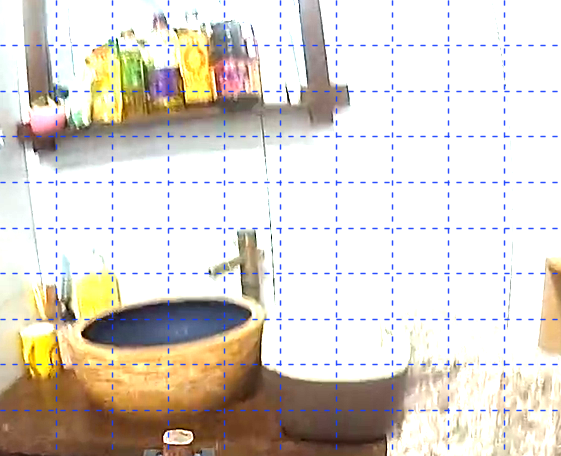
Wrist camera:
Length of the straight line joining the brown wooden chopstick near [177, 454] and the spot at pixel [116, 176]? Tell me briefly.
Roughly 1130 mm in a straight line.
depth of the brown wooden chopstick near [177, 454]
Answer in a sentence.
The depth is 105 mm.
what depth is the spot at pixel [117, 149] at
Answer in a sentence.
It's about 1155 mm away.
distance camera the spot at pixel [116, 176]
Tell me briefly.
Maybe 1162 mm.
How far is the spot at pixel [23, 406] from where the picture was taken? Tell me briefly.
Roughly 870 mm from the viewpoint.
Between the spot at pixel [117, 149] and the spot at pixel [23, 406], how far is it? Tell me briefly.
About 623 mm apart.
